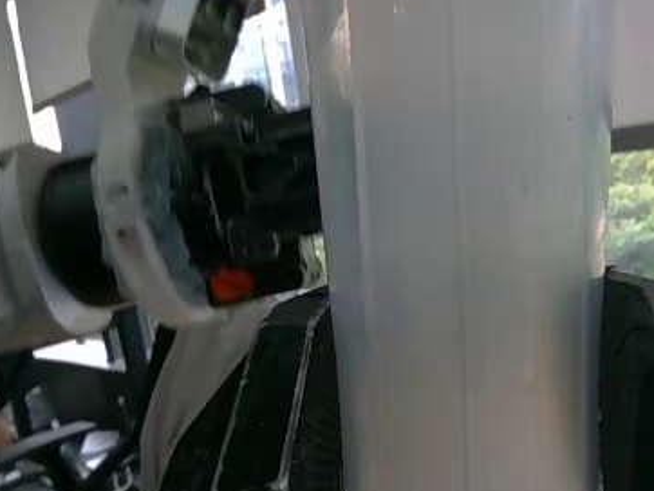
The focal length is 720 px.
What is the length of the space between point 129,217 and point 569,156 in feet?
0.474

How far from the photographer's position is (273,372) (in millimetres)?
75

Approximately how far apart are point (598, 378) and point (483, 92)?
37 millimetres

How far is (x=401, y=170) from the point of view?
0.253 ft

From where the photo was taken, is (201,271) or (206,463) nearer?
(206,463)

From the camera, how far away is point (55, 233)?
0.213 m

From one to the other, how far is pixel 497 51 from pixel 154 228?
14.2 cm

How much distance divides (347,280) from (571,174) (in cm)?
2.8

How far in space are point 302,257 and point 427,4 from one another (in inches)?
5.38

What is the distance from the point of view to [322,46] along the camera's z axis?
80 millimetres

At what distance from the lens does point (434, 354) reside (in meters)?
0.079

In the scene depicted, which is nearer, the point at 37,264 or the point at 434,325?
the point at 434,325

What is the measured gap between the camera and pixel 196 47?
215mm

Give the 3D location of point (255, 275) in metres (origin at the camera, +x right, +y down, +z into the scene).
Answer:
(-0.020, 0.009, 0.205)

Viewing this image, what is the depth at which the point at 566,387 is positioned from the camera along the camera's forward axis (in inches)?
3.12

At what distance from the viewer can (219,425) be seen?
0.069m

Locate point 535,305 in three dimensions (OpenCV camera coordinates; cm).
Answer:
(2.3, 0.7, 7.7)

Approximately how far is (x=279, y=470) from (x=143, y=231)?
0.144 meters

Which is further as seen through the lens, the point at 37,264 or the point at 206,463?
the point at 37,264

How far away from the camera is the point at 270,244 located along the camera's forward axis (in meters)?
0.200

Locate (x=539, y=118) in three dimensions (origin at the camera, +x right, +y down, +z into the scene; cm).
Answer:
(2.3, -1.4, 7.4)
